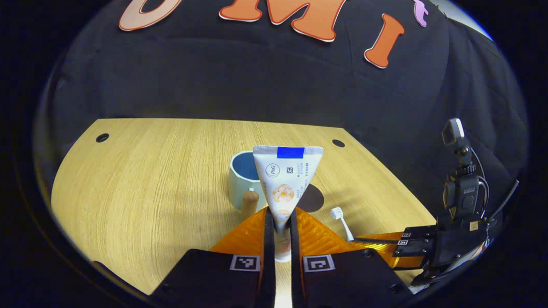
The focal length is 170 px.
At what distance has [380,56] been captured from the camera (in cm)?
47.5

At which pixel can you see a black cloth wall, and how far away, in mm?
(210,80), 443 mm

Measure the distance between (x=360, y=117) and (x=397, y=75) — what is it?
337 millimetres

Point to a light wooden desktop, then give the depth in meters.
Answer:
[158, 177], 0.302 meters

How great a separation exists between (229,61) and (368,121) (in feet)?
2.360

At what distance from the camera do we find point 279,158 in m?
0.113

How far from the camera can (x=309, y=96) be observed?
574 millimetres

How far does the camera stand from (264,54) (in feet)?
1.394

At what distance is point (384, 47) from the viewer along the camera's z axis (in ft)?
1.451

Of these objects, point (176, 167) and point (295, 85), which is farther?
point (295, 85)

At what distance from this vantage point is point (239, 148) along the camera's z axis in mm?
471

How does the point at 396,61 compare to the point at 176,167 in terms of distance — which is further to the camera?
the point at 396,61

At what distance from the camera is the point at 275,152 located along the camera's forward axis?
114mm

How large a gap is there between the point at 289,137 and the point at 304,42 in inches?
15.22

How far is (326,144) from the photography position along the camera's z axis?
0.603m

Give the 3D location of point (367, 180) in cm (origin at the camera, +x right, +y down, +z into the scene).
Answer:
(30.5, 10.2, 47.5)

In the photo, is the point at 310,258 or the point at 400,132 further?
the point at 400,132

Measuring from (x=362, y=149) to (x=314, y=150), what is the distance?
0.655 m

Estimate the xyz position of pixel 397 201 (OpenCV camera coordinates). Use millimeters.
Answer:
(401, 187, 412)
